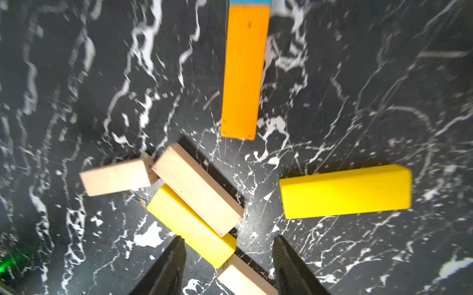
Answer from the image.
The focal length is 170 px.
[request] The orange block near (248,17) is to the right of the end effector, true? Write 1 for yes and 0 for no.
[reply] 1
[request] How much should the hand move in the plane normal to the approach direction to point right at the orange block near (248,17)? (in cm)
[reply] To line the gripper up with the orange block near (248,17) in its own frame, it should move 1.2cm to the right and 11.3cm up.
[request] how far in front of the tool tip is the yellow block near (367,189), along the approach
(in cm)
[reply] The axial distance from the jaws to the yellow block near (367,189) is 3.9cm.
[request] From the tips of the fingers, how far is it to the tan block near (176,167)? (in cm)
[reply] From the end effector fingertips to the tan block near (176,167) it is 7.9cm.
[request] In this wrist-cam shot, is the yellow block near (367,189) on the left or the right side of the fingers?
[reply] The lateral correction needed for the yellow block near (367,189) is to the right.
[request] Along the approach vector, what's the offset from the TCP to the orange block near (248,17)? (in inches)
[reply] Ignoring sideways offset, the orange block near (248,17) is ahead of the fingertips along the approach axis by 3.1in.
